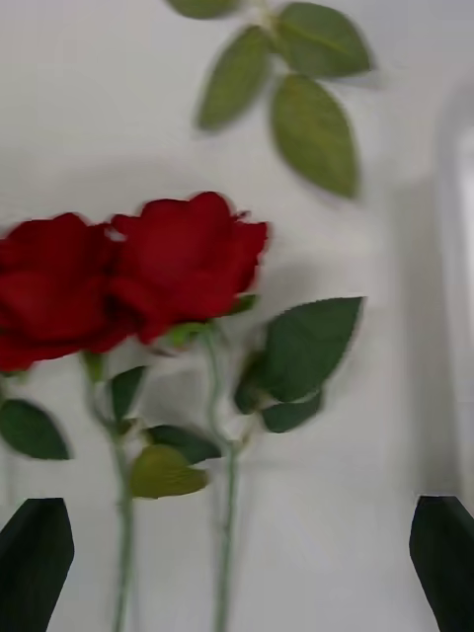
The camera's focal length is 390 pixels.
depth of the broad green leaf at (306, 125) Approx. 215 millimetres
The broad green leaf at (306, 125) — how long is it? Approx. 66 millimetres
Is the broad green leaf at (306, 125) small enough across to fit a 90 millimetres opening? Yes
